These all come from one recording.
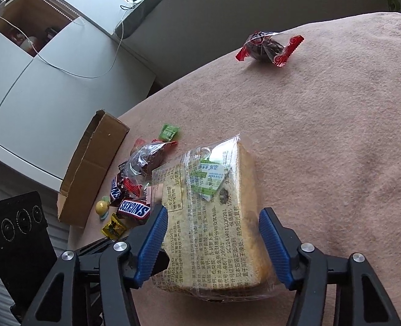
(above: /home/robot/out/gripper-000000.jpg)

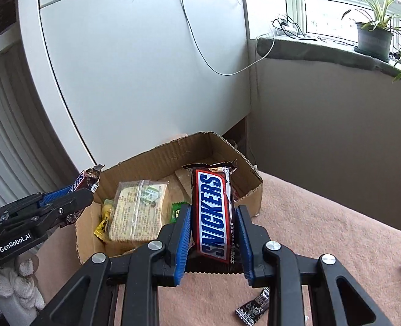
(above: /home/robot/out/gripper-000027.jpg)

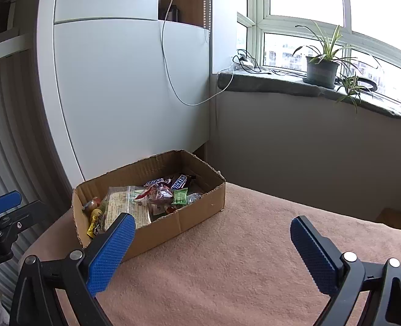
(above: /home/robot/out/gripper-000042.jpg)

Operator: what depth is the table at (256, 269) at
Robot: 9 inches
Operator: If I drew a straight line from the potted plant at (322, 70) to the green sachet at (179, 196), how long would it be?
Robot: 28 inches
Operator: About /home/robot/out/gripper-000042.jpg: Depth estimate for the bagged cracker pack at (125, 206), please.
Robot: 12 inches
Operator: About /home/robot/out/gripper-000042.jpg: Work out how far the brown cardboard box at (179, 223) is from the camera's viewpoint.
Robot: 11 inches
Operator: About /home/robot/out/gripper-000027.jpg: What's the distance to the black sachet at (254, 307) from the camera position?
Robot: 6 inches
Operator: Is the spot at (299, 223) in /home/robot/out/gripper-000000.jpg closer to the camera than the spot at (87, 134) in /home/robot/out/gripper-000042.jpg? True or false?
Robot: true
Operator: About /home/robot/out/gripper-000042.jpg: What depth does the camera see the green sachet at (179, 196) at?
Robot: 13 inches
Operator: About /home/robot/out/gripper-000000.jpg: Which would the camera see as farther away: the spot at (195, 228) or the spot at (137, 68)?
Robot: the spot at (137, 68)
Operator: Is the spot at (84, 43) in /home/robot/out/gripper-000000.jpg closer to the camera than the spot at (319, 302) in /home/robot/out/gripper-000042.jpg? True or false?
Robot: false
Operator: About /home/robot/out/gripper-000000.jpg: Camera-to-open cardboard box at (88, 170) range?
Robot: 13 inches
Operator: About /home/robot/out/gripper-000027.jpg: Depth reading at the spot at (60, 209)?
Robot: 5 inches
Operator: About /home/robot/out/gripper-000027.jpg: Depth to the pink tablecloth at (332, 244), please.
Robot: 8 inches
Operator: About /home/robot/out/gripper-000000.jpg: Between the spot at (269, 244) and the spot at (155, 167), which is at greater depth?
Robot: the spot at (155, 167)
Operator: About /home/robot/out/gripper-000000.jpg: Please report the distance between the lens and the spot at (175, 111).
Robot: 11 inches
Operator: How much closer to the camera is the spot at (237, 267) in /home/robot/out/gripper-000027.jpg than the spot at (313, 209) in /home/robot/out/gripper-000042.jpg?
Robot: 9 inches
